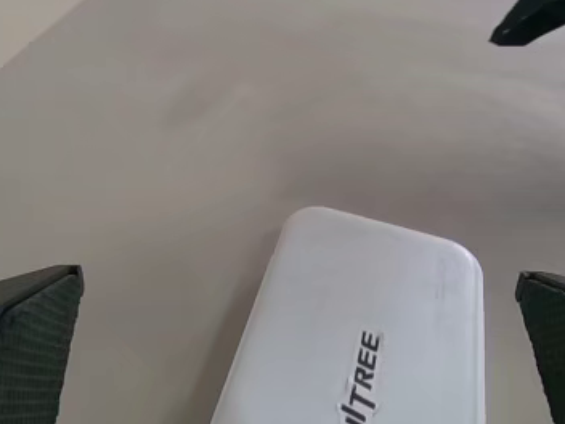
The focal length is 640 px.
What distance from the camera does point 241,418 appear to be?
19.1 centimetres

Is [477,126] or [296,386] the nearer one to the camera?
[296,386]

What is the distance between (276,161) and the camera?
31.1 centimetres

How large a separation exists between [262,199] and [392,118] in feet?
0.353

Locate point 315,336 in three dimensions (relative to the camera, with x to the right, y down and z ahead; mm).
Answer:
(11, 44, 220)

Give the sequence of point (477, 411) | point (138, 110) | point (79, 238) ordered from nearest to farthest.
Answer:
point (477, 411) → point (79, 238) → point (138, 110)

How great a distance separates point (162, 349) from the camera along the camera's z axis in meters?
0.217

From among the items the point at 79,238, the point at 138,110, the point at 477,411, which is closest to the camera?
the point at 477,411

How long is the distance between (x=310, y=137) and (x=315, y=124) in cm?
1.3

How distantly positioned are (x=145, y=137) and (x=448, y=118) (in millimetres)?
170

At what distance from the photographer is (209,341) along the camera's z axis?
8.77 inches

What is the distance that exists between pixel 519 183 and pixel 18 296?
290 mm

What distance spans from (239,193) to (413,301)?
0.094 m

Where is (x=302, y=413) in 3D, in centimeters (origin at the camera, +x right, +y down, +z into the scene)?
(0.6, 6.3, 19.4)

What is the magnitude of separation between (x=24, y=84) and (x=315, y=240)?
0.641 ft

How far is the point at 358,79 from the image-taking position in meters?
0.383

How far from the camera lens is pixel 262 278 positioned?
25.1cm

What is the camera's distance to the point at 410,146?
0.336m

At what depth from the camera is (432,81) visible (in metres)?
0.393

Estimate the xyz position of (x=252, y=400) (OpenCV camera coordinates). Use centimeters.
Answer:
(-0.9, 6.0, 19.6)

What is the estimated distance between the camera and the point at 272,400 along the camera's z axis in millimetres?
197

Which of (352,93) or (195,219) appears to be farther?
(352,93)

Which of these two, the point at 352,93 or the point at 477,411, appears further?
the point at 352,93
